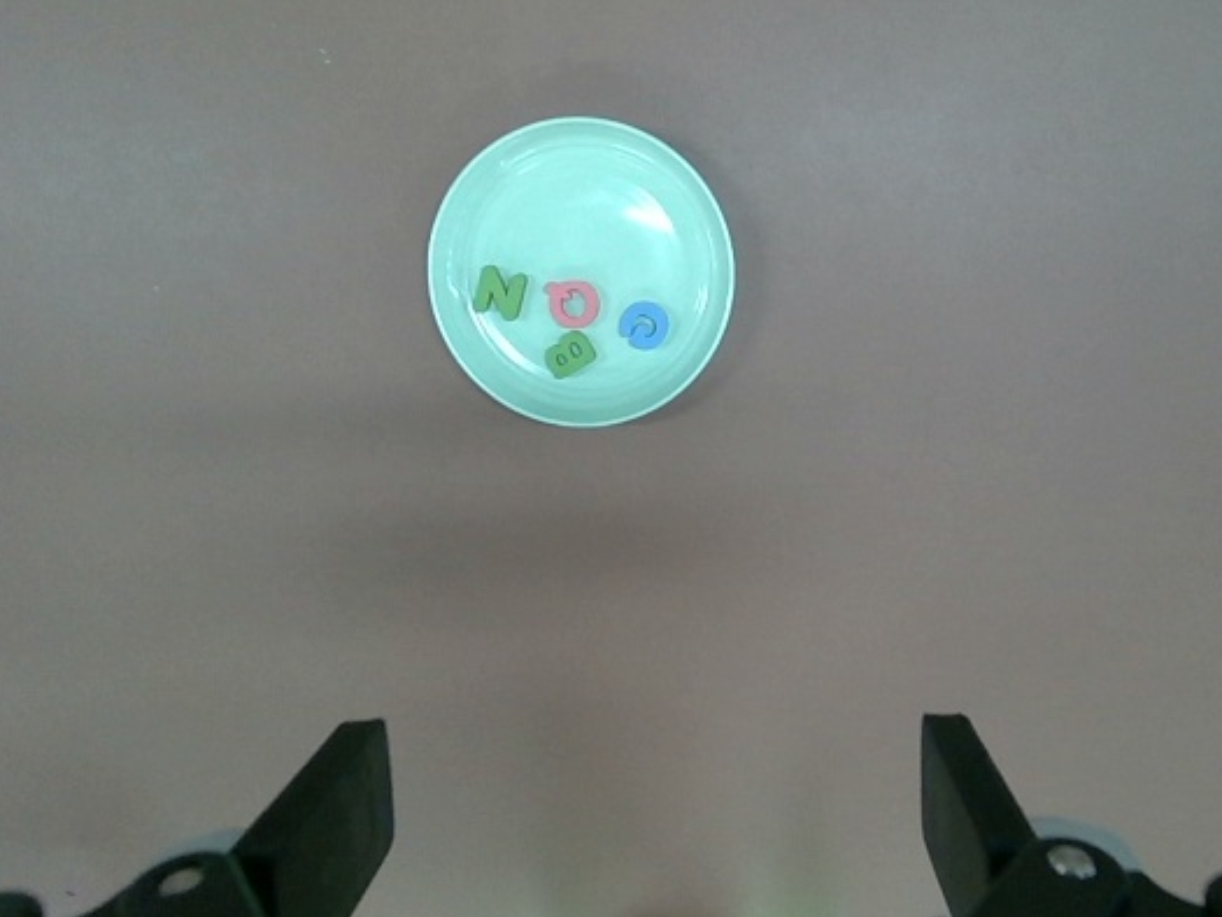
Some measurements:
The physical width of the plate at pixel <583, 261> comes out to 19.8 centimeters.
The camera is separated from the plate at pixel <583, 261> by 60.2 centimeters.
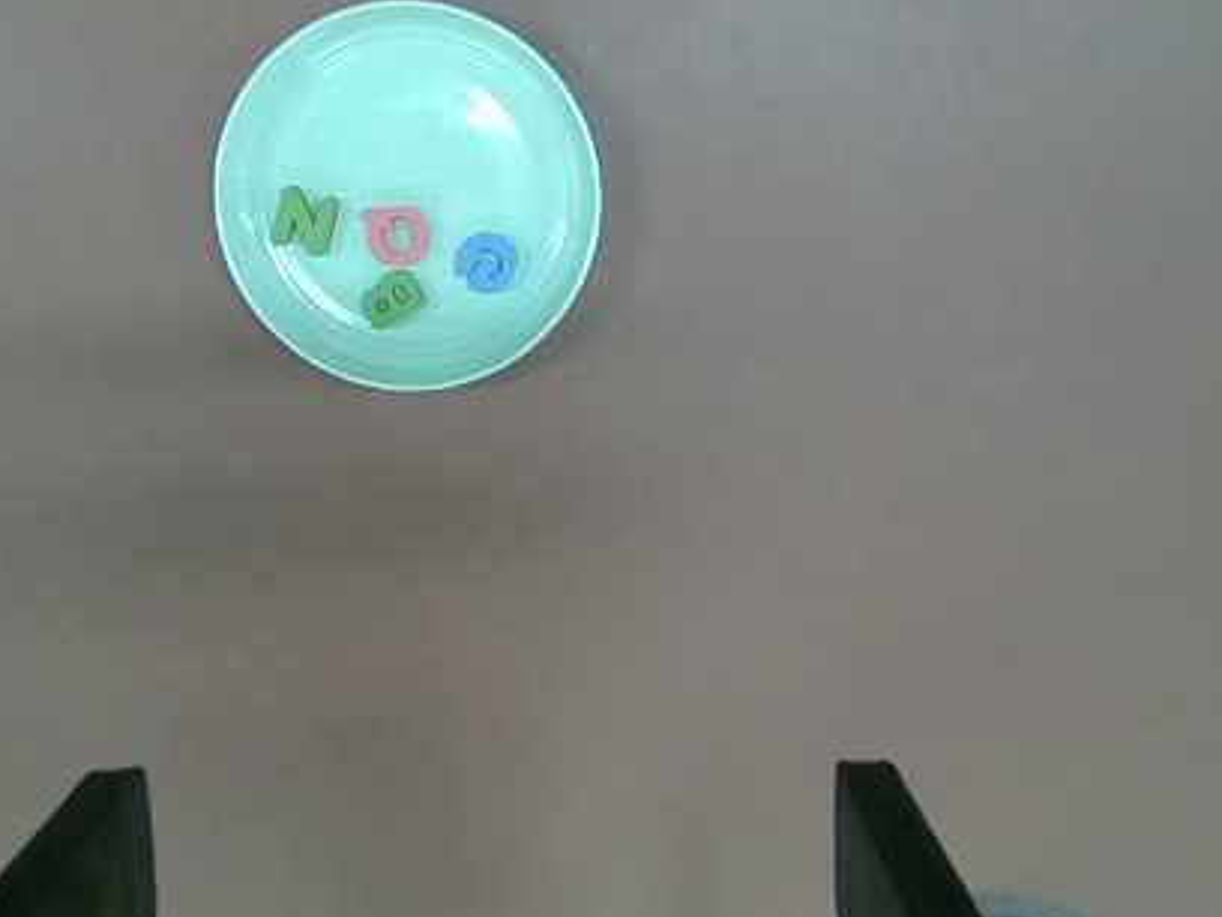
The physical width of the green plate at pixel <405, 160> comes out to 19.7 centimeters.
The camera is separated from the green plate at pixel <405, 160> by 61.1 centimeters.
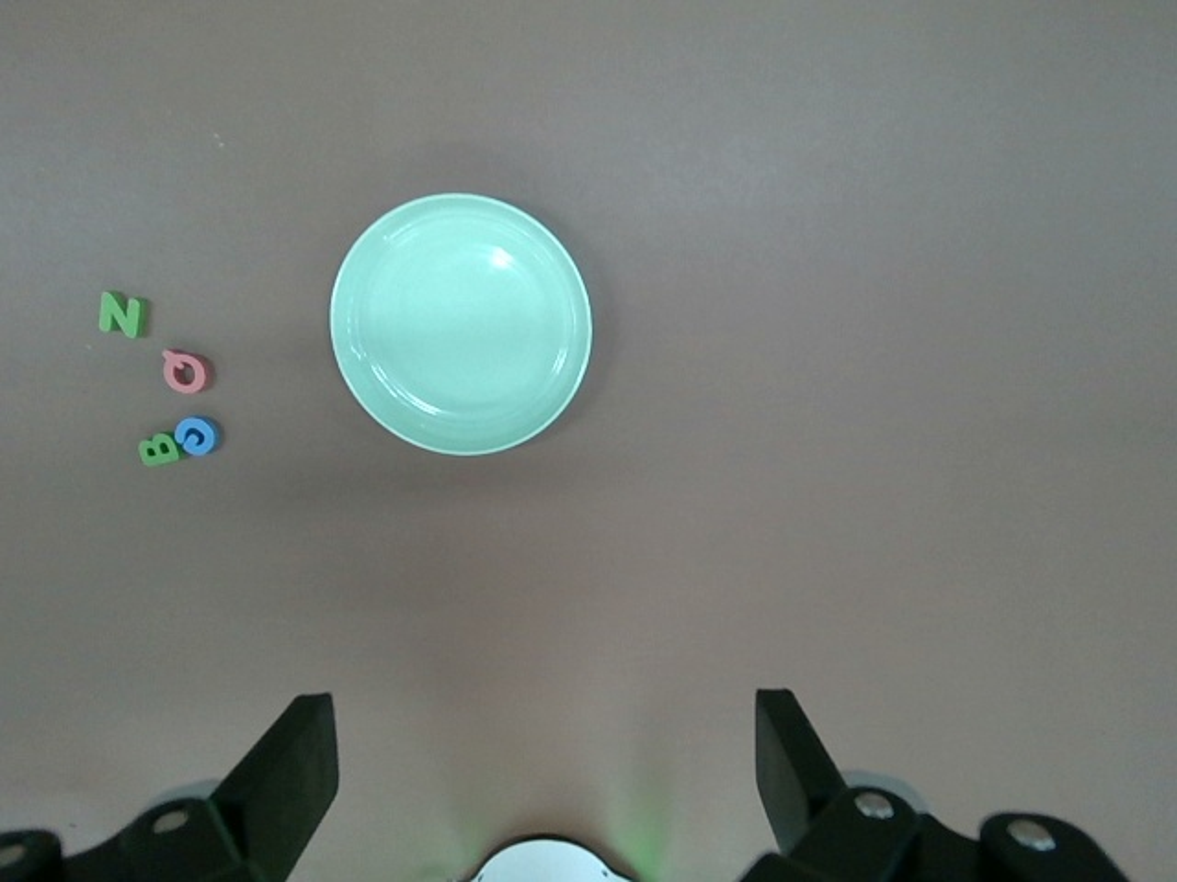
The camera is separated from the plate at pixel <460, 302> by 55.8 centimeters.
